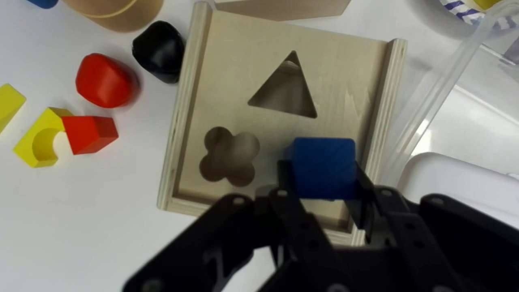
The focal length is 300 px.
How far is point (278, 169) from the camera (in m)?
0.155
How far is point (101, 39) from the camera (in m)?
0.333
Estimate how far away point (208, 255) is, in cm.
9.2
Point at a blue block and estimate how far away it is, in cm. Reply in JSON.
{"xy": [321, 156], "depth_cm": 14.2}
